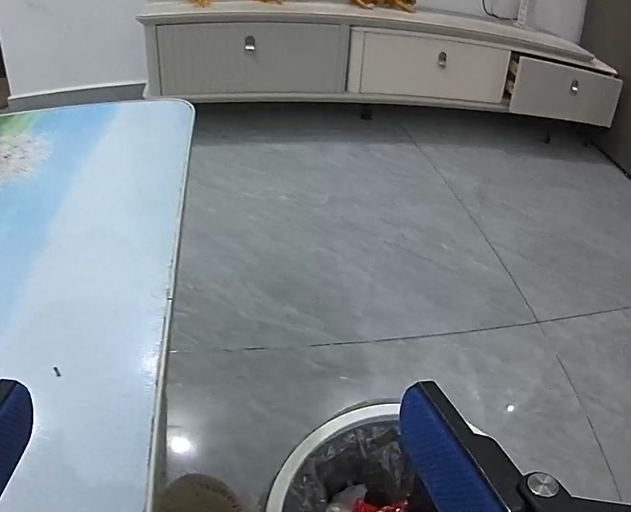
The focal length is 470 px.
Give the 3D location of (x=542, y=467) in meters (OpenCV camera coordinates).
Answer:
(0.400, 0.345, 0.663)

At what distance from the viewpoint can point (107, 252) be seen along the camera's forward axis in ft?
0.912

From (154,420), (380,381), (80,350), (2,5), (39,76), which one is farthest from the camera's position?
(39,76)

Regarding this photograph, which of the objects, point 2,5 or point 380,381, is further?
point 2,5

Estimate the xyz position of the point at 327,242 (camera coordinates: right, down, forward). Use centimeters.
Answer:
(2.9, -3.1, 106.2)

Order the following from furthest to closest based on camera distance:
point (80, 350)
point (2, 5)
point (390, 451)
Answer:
1. point (2, 5)
2. point (390, 451)
3. point (80, 350)

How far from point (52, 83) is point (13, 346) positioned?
5.494 ft

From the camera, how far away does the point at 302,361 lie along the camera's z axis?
79.2 centimetres

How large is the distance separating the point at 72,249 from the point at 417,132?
4.864ft

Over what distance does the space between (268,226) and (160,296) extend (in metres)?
0.838

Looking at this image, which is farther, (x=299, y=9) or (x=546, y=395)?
(x=299, y=9)

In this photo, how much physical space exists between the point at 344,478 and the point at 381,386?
0.351m

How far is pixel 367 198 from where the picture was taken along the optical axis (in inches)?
48.15

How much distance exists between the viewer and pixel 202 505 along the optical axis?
0.519 meters

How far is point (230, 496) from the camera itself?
54.3 cm

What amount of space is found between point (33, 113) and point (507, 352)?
34.79 inches

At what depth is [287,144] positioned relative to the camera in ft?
4.636

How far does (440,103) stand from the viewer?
1.519m

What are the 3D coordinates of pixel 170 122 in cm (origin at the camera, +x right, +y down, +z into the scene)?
(-13.8, -13.2, 42.9)

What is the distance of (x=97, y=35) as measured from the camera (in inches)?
55.44

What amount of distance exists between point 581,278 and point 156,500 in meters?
1.176

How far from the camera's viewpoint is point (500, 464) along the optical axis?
81mm

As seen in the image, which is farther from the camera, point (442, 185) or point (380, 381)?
point (442, 185)
